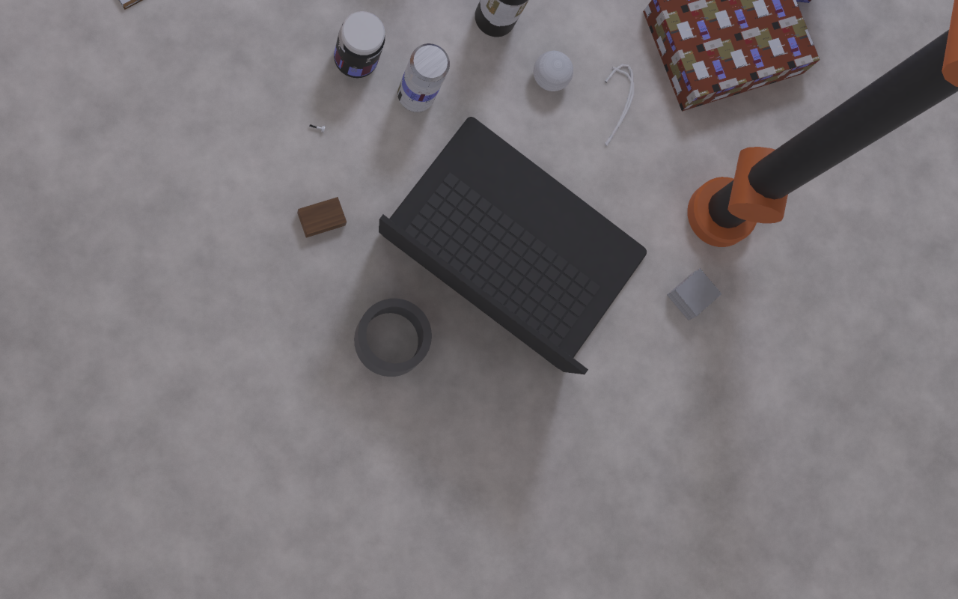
Operator: How far back from the lens is the can at pixel (423,77)?
A: 14.15 m
B: 3.61 m
C: 7.15 m
D: 1.82 m
Robot: D
Operator: Report the point-to-point distance between the spot at (430,90) and the block at pixel (322,217).
A: 0.14 m
B: 0.22 m
C: 0.06 m
D: 0.09 m
Robot: B
Operator: Now find how far the can at pixel (423,77) is from the spot at (61,90).
A: 0.07 m
B: 0.49 m
C: 0.26 m
D: 0.14 m
Robot: B
Operator: What distance separates the laptop at pixel (514,243) from the camera?
A: 1.93 m
B: 4.20 m
C: 9.12 m
Robot: A
Operator: Estimate the distance from the camera to the block at pixel (322,217).
A: 1.14 m
B: 1.88 m
Robot: B
